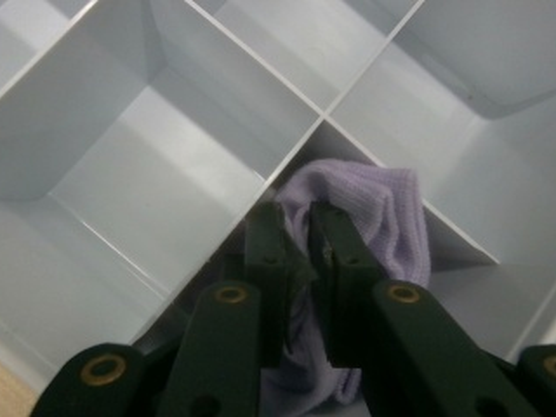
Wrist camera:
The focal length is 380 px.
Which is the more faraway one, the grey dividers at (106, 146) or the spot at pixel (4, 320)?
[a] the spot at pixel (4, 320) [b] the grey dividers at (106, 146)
b
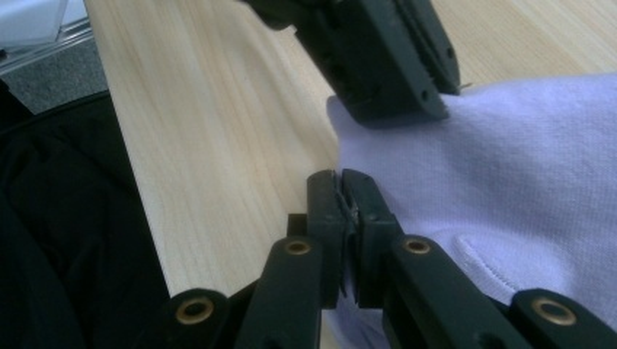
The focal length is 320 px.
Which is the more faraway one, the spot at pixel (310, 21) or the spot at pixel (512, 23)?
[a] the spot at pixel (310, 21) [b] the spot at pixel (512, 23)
b
